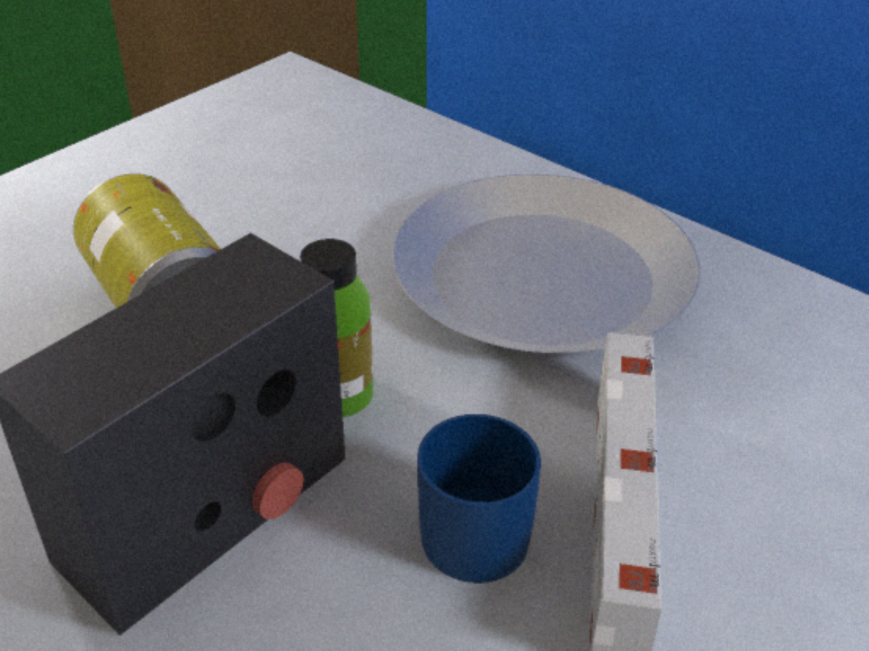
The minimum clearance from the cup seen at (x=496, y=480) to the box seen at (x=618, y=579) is 0.029 meters.
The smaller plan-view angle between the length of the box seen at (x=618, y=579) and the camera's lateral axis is 81°.
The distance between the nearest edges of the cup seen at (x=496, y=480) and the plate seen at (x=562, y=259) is 0.092 meters.
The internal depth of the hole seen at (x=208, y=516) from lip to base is 0.009 meters.
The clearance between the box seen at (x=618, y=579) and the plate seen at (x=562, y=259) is 0.015 meters.
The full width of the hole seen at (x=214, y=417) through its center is 0.025 meters.
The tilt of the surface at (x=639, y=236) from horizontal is 34°.
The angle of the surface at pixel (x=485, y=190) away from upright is 55°.
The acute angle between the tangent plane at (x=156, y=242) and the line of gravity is 80°.
